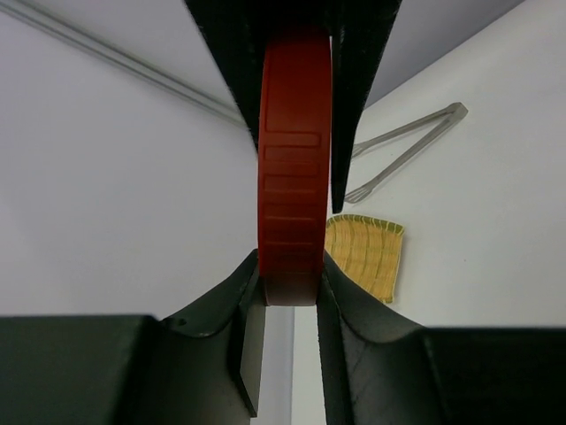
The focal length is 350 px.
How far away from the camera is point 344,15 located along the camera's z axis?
9.4cm

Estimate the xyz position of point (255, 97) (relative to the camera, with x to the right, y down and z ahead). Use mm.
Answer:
(-11, -37, 112)

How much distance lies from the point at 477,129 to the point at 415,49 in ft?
0.811

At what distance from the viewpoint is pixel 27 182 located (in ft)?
1.825

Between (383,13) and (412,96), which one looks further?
(412,96)

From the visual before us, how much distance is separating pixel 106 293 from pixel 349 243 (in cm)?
44.7

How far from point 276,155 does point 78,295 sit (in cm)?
57.6

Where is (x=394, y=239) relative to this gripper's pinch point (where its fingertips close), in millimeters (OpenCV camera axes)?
(179, 25, 429)

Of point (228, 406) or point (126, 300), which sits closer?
point (228, 406)

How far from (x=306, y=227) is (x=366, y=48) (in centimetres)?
5.6

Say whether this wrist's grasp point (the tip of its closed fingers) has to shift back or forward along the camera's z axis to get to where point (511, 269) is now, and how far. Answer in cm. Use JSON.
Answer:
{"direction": "forward", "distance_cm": 29.7}

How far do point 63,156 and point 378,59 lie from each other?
656 millimetres

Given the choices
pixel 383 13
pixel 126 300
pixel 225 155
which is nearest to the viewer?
pixel 383 13

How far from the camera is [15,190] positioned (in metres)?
0.542

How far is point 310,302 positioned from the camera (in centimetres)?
12.1

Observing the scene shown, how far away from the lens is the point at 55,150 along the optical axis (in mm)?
598

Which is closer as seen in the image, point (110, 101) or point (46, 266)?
point (46, 266)

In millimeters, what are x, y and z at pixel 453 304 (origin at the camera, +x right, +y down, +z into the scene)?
(239, 131, 495)

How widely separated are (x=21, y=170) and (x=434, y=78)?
2.426 ft

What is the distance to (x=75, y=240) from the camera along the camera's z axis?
1.875ft

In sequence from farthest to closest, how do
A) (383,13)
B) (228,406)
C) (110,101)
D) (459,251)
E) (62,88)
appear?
(110,101) > (62,88) > (459,251) > (383,13) > (228,406)

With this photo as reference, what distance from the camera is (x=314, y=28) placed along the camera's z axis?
0.356 feet

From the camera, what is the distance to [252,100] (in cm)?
11.3

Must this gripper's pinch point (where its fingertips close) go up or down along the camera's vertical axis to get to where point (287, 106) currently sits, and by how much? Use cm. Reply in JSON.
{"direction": "up", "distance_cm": 5.0}

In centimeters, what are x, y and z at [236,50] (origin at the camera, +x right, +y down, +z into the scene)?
(-1.5, -4.8, 10.2)

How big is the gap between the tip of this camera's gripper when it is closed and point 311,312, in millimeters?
611

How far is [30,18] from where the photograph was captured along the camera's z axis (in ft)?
2.078
